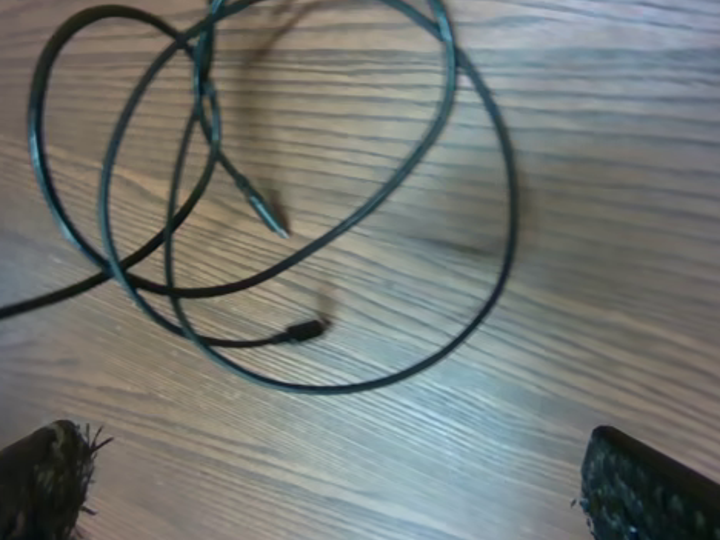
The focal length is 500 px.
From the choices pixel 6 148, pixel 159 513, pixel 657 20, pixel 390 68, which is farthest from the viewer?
pixel 159 513

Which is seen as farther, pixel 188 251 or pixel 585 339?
pixel 188 251

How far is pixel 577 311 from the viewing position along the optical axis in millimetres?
246

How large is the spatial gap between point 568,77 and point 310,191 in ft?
0.452

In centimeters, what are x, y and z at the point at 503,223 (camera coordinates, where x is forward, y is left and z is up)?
(24.6, -7.0, 2.3)

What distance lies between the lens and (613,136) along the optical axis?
22.0 centimetres

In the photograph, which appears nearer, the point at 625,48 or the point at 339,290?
the point at 625,48

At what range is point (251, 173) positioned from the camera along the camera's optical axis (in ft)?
0.937

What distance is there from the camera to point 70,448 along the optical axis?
0.280 ft

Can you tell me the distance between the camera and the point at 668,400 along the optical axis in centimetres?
24.4

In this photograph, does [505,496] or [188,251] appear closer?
[505,496]

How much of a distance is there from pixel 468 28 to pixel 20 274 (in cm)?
36.9

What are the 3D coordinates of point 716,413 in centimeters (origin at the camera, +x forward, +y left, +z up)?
(23.8, -16.7, -6.7)

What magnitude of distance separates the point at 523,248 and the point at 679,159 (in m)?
0.074

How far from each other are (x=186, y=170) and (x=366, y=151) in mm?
117

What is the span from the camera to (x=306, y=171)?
0.274 m

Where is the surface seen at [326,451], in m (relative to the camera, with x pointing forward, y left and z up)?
(0.326, 0.022, -0.118)

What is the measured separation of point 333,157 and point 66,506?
0.211m

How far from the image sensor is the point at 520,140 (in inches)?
9.17

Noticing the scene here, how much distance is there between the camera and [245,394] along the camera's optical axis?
335 millimetres

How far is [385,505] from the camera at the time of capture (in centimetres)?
32.2

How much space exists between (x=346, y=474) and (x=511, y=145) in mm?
226

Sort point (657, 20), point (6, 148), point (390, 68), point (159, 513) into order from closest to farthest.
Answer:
point (657, 20) < point (390, 68) < point (6, 148) < point (159, 513)
